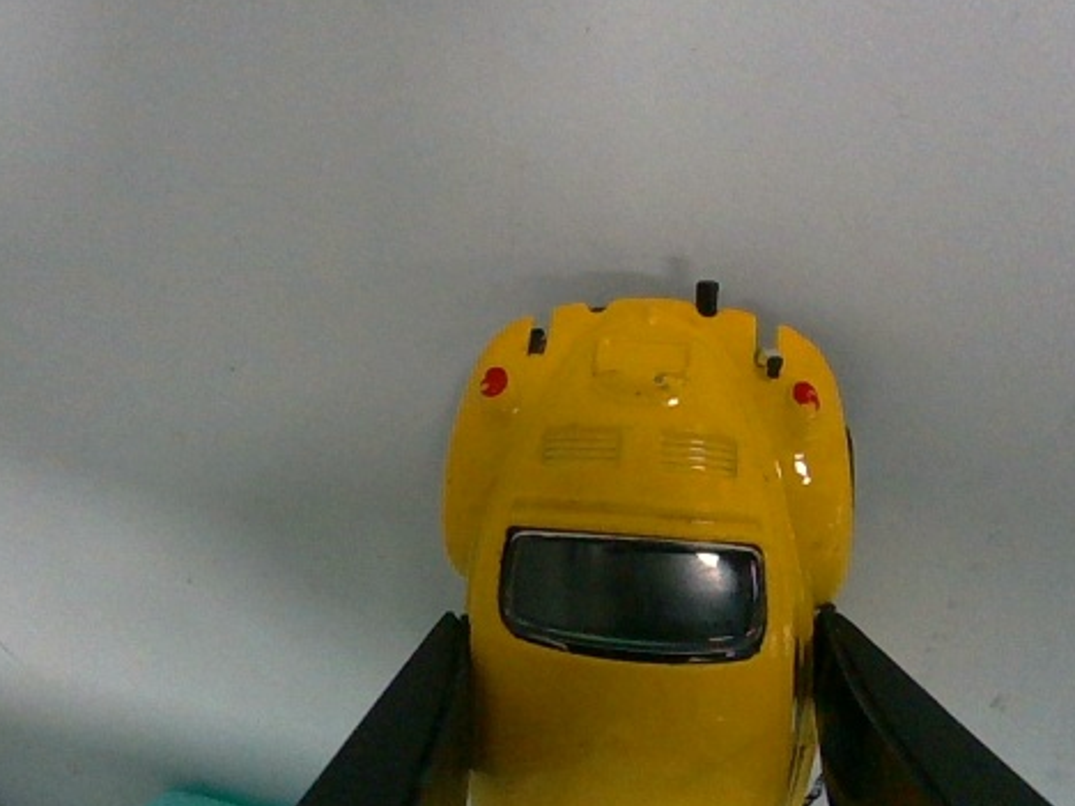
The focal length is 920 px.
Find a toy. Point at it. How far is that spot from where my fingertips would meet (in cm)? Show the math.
Where the fingertips would meet: at (621, 619), depth ≈ 10.2 cm
Toy: at (651, 481), depth ≈ 8.6 cm
Ahead = object depth − fingertip depth = 8.6 − 10.2 = -1.6 cm
Right of the fingertips ≈ 0.1 cm
Down from the fingertips ≈ -1.6 cm
Total distance = √(ahead² + right² + down²) = √((-1.6)² + 0.1² + (-1.6)²) = 2.3 cm
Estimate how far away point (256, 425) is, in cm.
14.1
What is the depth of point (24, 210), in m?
0.13
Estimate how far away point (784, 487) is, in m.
0.09
